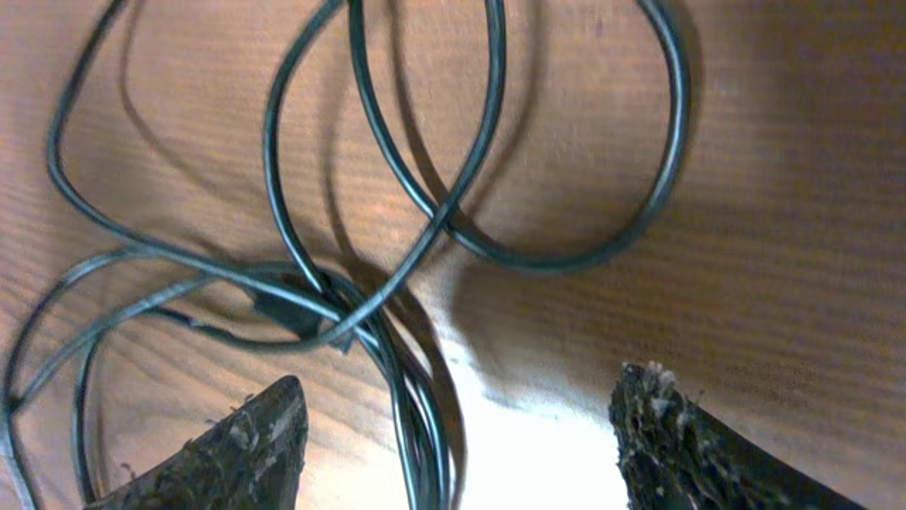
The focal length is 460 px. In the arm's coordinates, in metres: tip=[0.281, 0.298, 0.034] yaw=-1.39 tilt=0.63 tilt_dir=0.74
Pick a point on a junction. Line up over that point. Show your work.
Junction: at (306, 306)
Spot straight below the gripper: (502, 385)
Error right in the image: about -0.066 m
Error up in the image: about 0.022 m
Image right, in the arm's axes = (cos(yaw), sin(yaw)) = (cos(-1.39), sin(-1.39)) = (0.180, -0.984)
Image up, in the arm's axes = (-sin(yaw), cos(yaw)) = (0.984, 0.180)
Move = error right * image right + error up * image up = -0.066 * (0.180, -0.984) + 0.022 * (0.984, 0.180) = (0.010, 0.069) m
New position = tip + move = (0.281, 0.298) + (0.010, 0.069) = (0.291, 0.367) m
Distance to move = sqrt(0.010^2 + 0.069^2) = 0.070 m
Already lined up (within 0.02 m)? 0.070 >= 0.02, so no
